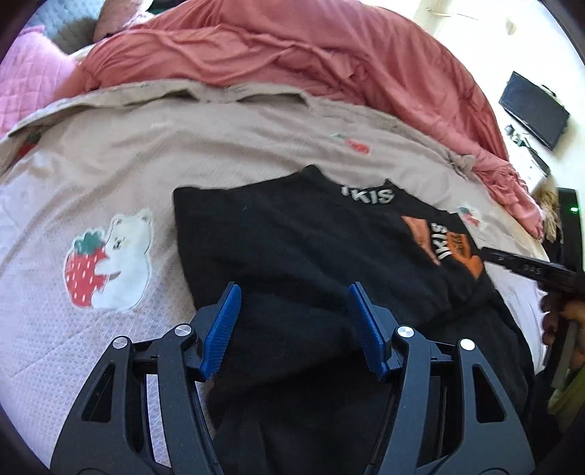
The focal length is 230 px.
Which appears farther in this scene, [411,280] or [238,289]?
[411,280]

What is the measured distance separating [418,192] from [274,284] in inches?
12.54

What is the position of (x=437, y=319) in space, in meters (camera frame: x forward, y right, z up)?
(0.164, 0.133, -0.079)

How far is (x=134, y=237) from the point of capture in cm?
14.9

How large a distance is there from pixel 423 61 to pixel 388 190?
2.030 ft

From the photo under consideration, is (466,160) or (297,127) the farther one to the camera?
(466,160)

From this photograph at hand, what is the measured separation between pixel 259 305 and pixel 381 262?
114mm

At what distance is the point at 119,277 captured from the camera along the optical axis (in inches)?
4.93

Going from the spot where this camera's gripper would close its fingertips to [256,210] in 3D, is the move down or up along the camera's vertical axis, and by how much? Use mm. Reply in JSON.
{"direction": "up", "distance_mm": 53}

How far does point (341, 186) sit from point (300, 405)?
0.23 metres

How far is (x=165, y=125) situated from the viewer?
0.24m

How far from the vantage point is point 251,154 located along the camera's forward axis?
0.830 feet

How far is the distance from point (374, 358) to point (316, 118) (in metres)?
0.42

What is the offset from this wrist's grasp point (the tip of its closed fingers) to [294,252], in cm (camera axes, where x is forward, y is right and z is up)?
(3.0, 0.2, 2.2)

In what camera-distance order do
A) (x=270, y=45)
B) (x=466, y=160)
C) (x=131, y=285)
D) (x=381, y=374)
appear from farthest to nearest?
(x=466, y=160) > (x=270, y=45) > (x=131, y=285) > (x=381, y=374)

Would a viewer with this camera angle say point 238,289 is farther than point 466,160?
No

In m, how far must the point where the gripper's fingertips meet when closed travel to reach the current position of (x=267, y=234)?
0.05

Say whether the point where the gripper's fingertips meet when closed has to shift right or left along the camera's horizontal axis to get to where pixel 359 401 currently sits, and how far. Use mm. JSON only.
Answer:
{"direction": "right", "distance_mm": 44}

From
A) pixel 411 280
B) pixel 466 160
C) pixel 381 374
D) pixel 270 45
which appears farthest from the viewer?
pixel 466 160

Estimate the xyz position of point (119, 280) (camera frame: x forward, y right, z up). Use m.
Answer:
(0.124, -0.124, -0.034)

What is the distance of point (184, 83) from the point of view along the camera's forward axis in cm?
29.8

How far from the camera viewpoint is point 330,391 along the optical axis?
11.2 centimetres

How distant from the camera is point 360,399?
111 mm

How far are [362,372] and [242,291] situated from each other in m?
0.10

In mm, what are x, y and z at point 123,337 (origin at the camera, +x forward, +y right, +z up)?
(62, -66, -40)

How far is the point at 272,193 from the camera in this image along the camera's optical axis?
0.21 meters

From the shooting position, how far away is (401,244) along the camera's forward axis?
8.33 inches
